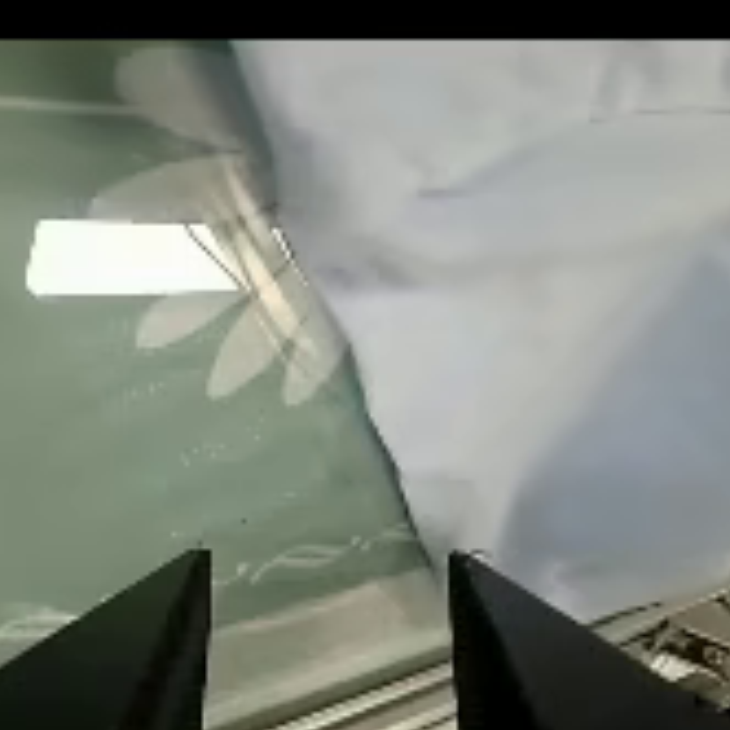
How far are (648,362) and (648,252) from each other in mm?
43

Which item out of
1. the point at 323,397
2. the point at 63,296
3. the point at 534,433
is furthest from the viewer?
the point at 534,433

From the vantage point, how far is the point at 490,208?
22.0 cm

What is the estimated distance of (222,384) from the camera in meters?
0.206

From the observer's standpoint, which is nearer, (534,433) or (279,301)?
(279,301)

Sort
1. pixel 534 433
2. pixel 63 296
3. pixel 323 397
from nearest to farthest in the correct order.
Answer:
pixel 63 296 → pixel 323 397 → pixel 534 433

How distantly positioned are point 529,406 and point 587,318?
0.027m

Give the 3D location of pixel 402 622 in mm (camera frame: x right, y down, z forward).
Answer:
(11, 77, 312)

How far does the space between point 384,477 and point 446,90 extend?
0.336 ft

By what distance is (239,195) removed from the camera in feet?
0.590

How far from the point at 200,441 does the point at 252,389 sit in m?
0.015

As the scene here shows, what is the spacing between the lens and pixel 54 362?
0.588ft

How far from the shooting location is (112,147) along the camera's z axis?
0.160 m

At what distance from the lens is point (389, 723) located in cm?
33.1

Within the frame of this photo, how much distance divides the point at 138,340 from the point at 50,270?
24 mm

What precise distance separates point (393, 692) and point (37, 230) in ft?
0.718

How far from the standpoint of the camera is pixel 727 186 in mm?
268

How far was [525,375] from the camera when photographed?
0.267 metres

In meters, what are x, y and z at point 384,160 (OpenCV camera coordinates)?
(0.004, -0.037, 0.192)

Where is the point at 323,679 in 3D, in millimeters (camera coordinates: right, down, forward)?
(-12, 93, 306)

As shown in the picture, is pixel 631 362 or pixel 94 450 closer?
pixel 94 450

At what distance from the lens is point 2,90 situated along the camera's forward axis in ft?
0.476

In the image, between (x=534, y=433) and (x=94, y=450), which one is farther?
(x=534, y=433)
